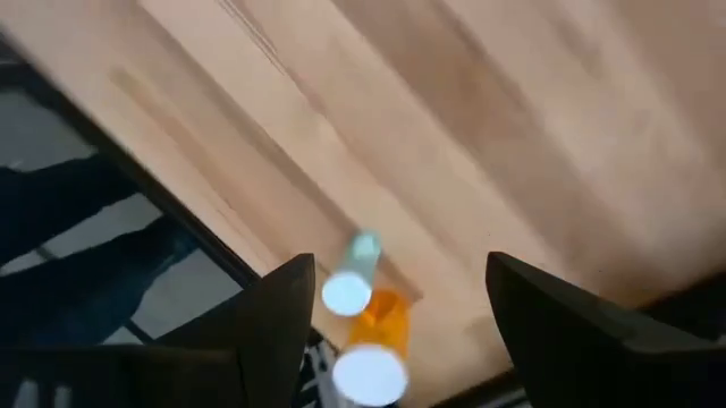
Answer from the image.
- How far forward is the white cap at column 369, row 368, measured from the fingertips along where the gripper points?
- About 7.6 centimeters.
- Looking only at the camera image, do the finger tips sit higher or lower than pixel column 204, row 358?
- Higher.
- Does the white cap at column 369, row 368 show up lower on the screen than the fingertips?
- Yes.
